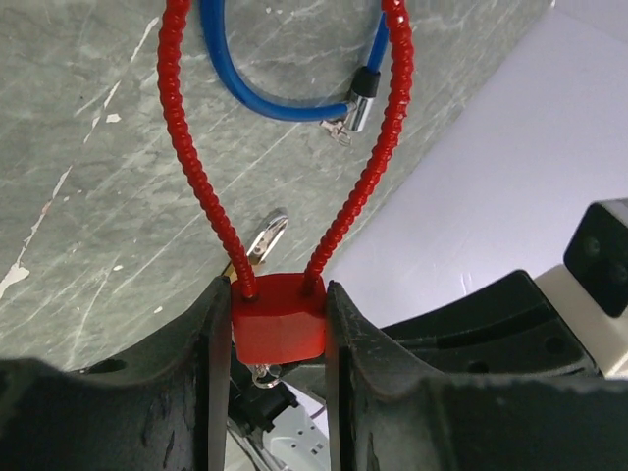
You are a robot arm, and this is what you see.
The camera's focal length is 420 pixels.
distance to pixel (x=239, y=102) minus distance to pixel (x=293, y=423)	-25.0 cm
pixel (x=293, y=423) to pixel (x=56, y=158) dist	45.2 cm
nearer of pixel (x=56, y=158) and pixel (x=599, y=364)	pixel (x=599, y=364)
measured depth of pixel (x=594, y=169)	70.5 cm
